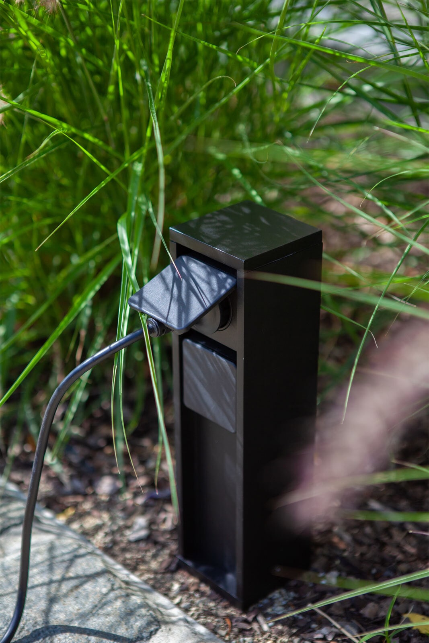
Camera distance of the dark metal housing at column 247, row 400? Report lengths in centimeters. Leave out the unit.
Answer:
91.1
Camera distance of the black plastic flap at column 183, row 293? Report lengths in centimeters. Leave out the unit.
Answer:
87.4
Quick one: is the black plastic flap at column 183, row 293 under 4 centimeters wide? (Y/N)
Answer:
N
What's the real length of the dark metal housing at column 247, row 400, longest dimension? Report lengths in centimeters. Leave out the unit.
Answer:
38.3
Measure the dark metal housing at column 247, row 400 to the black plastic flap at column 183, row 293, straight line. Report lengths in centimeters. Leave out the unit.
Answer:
11.9
